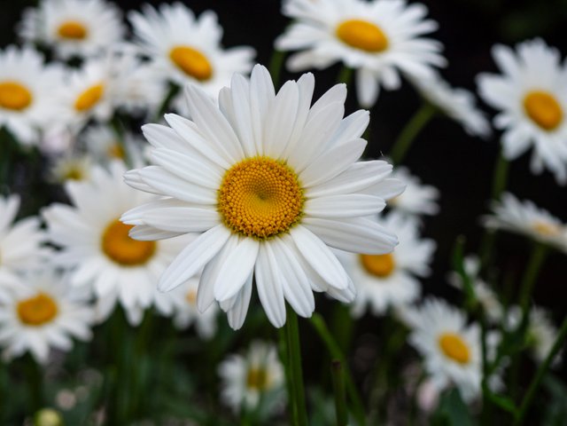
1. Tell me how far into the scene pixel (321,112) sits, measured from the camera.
Around 25.2 centimetres.
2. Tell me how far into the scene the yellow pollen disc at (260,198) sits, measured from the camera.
Around 26.3 centimetres.
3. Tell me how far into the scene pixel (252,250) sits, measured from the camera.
Around 26.1 centimetres.
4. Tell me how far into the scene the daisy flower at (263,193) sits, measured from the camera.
Around 26.4 centimetres.
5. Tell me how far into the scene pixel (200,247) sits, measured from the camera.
Around 25.5 centimetres.
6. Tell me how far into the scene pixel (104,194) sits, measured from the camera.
Around 39.6 centimetres.
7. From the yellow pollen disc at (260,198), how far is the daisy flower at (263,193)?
I'd say 0.2 centimetres.
